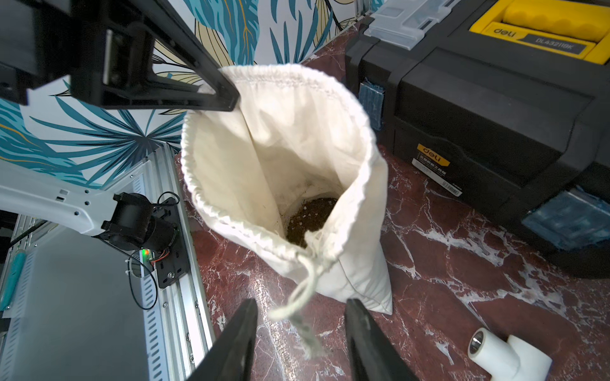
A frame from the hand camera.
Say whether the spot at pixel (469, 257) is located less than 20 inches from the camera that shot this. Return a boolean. true
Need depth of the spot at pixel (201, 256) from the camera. Looks like 17.9 inches.
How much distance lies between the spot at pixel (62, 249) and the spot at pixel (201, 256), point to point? My estimate is 19.0 inches.
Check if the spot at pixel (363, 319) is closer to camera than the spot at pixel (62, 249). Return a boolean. true
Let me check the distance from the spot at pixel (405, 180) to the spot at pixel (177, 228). Straight line: 19.5 inches.
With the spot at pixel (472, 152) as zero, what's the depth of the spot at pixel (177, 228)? About 9.2 inches further away.
